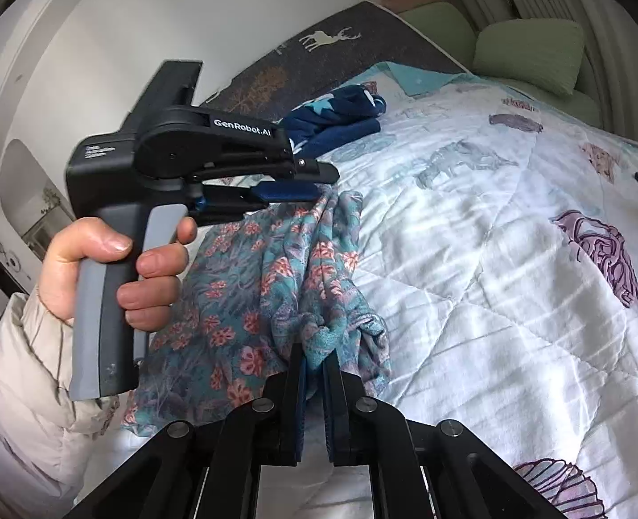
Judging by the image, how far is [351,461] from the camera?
6.1 centimetres

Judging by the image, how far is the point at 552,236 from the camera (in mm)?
124

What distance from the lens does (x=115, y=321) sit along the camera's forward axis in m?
0.108

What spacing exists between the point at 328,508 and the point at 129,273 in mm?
154

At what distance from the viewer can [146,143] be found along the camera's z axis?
0.344ft

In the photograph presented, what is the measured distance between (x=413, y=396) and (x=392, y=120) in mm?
513

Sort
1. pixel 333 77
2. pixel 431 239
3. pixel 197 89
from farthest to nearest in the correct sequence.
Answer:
pixel 197 89, pixel 333 77, pixel 431 239

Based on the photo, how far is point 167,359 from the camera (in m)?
0.191

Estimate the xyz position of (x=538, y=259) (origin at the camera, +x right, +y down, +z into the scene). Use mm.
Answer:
(124, -2, 121)

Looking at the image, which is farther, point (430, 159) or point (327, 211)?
point (430, 159)

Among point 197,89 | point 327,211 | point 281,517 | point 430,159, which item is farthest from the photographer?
point 197,89

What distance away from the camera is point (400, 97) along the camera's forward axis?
2.473 ft

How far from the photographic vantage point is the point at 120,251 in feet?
0.368

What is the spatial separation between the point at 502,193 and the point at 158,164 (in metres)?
0.235

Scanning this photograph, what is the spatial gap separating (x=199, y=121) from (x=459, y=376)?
0.570ft

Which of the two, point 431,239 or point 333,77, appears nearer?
point 431,239

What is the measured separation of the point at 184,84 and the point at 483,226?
215mm

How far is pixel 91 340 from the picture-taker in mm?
97

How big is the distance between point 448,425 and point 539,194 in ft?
0.686

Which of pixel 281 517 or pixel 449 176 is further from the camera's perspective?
pixel 449 176

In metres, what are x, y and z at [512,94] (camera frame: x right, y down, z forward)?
(0.506, -0.447, 0.497)

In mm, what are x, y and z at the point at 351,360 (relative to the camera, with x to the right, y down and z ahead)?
(15, 47, 124)

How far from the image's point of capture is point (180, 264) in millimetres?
134
